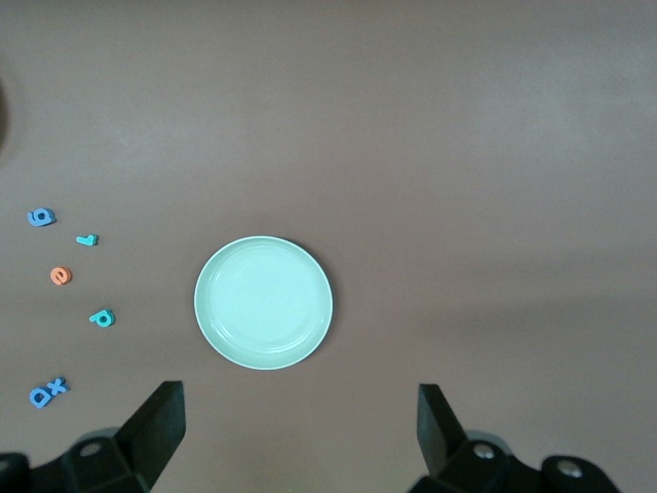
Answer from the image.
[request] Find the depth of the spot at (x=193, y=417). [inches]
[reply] 24.7 inches.
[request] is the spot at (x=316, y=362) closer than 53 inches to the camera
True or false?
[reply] True.
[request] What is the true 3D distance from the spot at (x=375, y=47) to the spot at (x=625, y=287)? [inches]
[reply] 19.3 inches.
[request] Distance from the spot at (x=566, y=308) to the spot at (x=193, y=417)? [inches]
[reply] 23.3 inches.
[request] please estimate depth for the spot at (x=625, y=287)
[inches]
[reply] 22.3 inches.
